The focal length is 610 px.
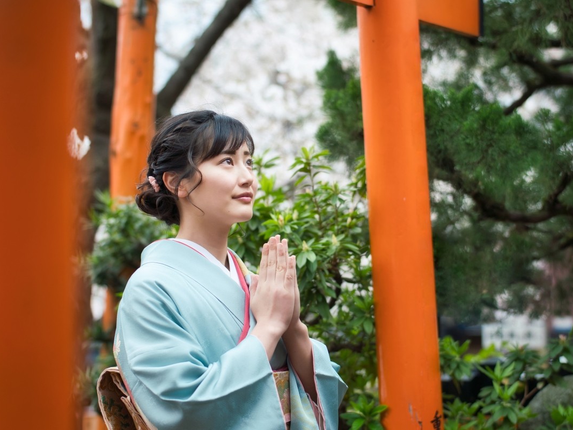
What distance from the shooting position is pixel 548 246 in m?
3.64

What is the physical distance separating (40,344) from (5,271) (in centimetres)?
11

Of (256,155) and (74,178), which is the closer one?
(74,178)

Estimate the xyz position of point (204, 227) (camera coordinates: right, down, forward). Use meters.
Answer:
(-0.24, 0.04, 1.81)

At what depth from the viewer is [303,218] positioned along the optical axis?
2.99 m

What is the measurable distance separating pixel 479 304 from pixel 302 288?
4.05 feet

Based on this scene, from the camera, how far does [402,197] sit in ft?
8.49

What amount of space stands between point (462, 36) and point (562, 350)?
1.81 meters

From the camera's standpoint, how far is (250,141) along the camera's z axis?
1893 mm

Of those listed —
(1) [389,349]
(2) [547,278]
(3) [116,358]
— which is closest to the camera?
(3) [116,358]

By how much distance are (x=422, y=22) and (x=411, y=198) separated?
0.87 m

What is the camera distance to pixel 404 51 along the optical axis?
104 inches

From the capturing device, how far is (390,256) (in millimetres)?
2589

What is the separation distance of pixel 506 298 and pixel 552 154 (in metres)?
1.02

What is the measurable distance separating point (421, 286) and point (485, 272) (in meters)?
0.99

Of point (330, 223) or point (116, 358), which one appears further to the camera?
point (330, 223)

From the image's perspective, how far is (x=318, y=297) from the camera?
283 centimetres

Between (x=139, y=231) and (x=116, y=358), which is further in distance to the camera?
(x=139, y=231)

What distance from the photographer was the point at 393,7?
2.65 metres

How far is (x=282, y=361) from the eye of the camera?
71.0 inches

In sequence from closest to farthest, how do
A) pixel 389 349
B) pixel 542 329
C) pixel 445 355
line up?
pixel 389 349
pixel 445 355
pixel 542 329

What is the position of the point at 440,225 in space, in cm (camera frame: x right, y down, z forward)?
(86, 6, 339)

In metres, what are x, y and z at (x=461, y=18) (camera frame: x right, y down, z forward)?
(0.86, -0.97, 3.00)
